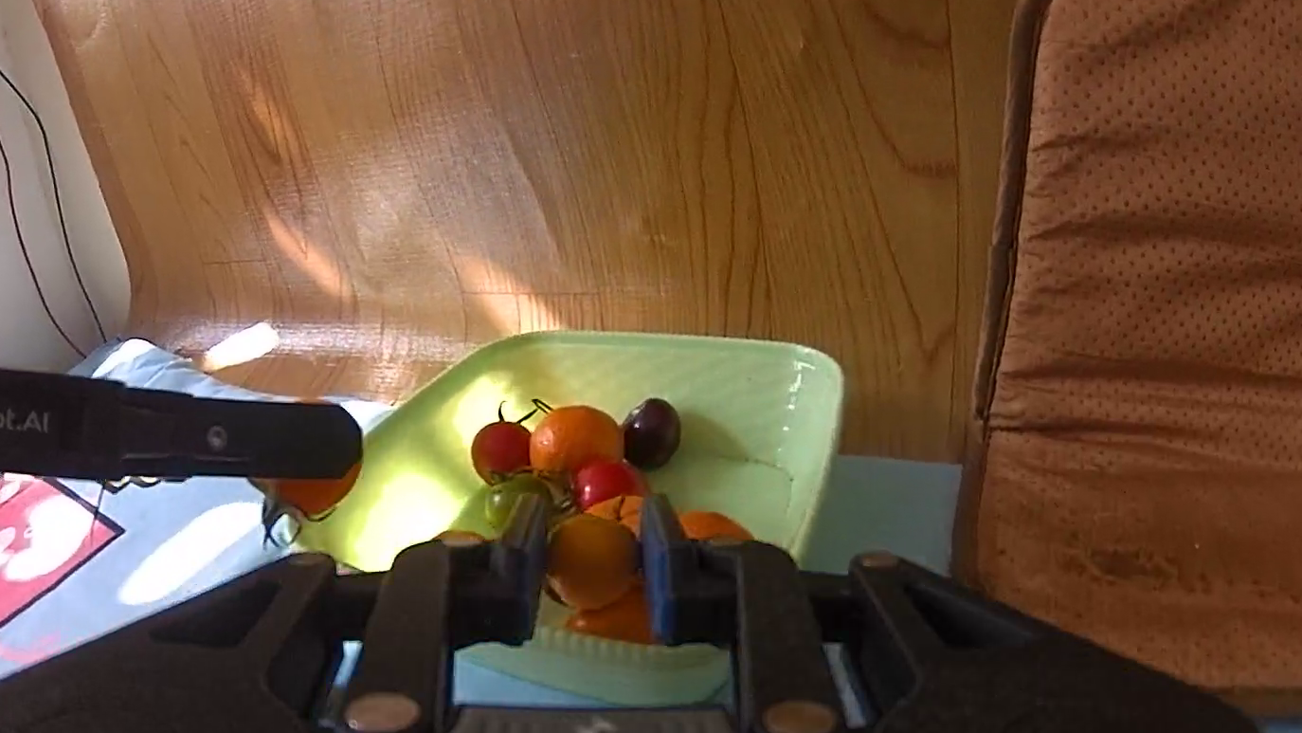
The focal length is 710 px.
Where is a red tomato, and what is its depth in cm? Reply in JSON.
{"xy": [500, 446], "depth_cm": 30.4}
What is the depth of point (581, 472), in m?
0.273
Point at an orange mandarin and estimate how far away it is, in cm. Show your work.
Location: (574, 440)
Opposite edges: (529, 457), (616, 422)
Size in pixels = sqrt((616 - 529)**2 + (457 - 422)**2) = 94 px
Actual size ~ 3.9 cm
Distance = focal length * actual size / size in pixels = 710 * 3.9 / 94 = 29.5 cm
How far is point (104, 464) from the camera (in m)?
0.107
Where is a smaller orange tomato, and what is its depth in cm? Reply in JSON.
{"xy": [591, 556], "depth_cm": 13.5}
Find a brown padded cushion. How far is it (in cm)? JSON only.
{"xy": [1174, 304], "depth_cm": 21.7}
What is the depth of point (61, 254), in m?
0.611
